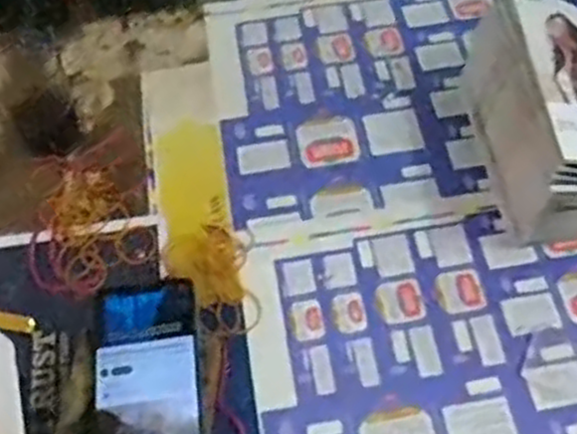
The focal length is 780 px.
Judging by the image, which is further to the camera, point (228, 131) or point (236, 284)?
point (228, 131)

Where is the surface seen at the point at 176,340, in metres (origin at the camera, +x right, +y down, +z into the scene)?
(-0.079, 0.087, 0.553)

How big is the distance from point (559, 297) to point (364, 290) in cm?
15.5

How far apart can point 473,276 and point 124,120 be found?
34.7 centimetres

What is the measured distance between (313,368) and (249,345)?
0.053 metres

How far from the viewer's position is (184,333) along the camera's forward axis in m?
0.558

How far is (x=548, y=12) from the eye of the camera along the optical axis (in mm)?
642

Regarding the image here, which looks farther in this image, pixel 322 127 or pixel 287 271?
pixel 322 127

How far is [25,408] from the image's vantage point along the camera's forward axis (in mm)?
585

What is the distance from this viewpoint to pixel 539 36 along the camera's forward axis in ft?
2.004

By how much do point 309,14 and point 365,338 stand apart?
0.355 meters

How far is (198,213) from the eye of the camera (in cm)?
66.9

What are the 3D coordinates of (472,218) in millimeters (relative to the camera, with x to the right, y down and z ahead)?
(156, 1, 654)

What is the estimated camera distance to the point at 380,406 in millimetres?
576

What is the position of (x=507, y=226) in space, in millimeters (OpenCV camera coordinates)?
(182, 8, 640)

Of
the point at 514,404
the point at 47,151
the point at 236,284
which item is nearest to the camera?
the point at 514,404

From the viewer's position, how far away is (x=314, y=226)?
65.9cm

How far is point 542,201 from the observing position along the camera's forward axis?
0.584 metres

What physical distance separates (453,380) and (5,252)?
38.0cm

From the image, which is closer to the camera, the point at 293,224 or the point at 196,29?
the point at 293,224

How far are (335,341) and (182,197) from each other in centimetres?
18.7

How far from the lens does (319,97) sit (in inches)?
28.89

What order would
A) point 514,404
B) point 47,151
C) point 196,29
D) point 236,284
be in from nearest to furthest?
point 514,404, point 236,284, point 47,151, point 196,29
